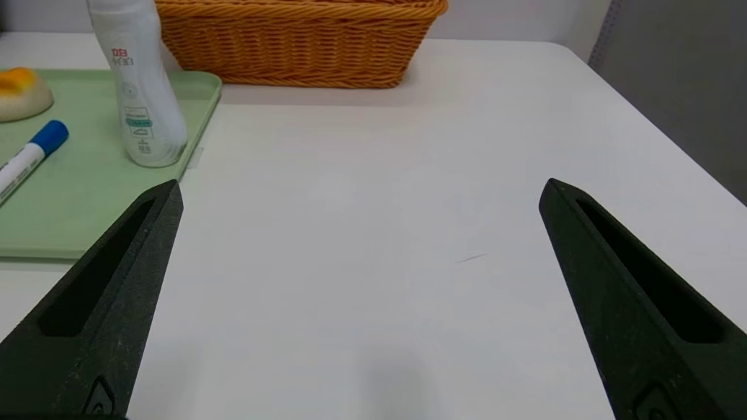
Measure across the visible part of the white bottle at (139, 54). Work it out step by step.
Actual span ≈ 3.3 cm
Opposite edges: (109, 62), (160, 49)
Span in pixels = sqrt((160 - 109)^2 + (62 - 49)^2) = 53 px
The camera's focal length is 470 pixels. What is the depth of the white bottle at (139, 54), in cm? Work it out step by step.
Depth = focal length * actual span / span in pixels = 470 * 3.3 / 53 = 29.3 cm
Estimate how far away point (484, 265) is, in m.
0.275
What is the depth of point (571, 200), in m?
0.105
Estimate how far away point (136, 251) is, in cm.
9.1
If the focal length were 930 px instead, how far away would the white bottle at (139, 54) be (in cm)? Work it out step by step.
Depth = focal length * actual span / span in pixels = 930 * 3.3 / 53 = 57.9 cm
